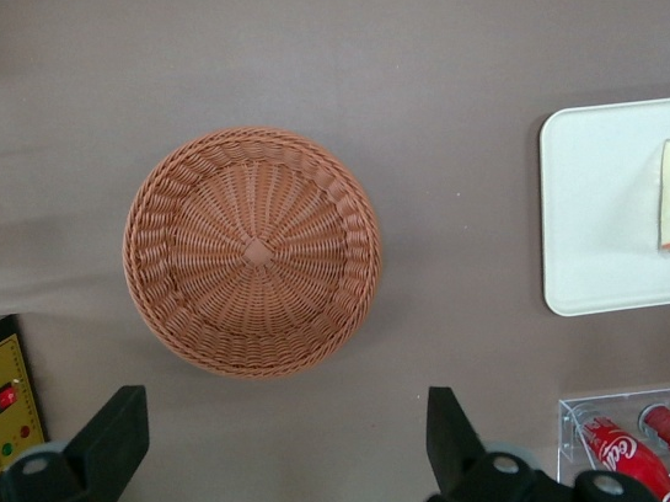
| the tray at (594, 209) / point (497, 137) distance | 16.1 cm |
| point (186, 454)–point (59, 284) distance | 27.9 cm |
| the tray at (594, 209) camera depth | 61.5 cm |
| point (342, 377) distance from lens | 63.6 cm |
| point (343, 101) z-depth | 57.1 cm |
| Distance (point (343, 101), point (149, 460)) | 53.6 cm |
